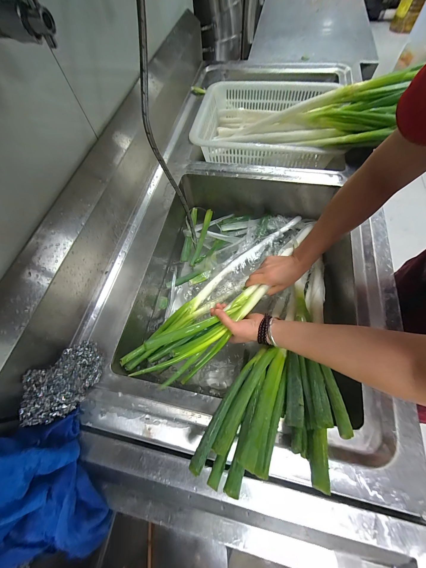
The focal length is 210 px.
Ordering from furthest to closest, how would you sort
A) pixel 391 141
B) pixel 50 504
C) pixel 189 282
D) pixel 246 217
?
pixel 246 217, pixel 189 282, pixel 391 141, pixel 50 504

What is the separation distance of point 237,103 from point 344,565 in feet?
3.723

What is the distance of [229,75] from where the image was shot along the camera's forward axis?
0.786 m

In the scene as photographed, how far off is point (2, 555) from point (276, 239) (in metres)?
0.690

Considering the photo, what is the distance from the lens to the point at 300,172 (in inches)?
20.64

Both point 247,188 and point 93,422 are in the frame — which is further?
point 247,188

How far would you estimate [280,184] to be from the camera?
0.544 metres

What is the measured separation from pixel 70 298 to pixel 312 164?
0.694 meters

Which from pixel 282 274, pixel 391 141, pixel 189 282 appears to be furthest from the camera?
pixel 189 282

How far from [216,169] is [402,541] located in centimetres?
70.9

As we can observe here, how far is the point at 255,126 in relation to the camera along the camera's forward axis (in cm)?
62.9

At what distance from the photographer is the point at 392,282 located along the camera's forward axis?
15.44 inches

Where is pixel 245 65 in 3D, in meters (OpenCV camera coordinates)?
(0.121, -0.816, 0.789)

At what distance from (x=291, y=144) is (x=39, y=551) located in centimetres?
87.7

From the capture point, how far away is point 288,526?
0.267 metres

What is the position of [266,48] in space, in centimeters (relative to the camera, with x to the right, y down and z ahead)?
(21.6, -94.8, 85.3)

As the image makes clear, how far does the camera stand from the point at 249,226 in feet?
2.048

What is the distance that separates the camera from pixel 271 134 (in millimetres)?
615

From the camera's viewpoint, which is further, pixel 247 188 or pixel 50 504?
pixel 247 188

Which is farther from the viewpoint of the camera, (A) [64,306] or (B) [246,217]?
(B) [246,217]

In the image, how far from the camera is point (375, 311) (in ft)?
1.261

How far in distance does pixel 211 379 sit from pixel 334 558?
0.282m

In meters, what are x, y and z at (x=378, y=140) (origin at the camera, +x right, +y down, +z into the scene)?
(0.386, -0.335, 0.495)
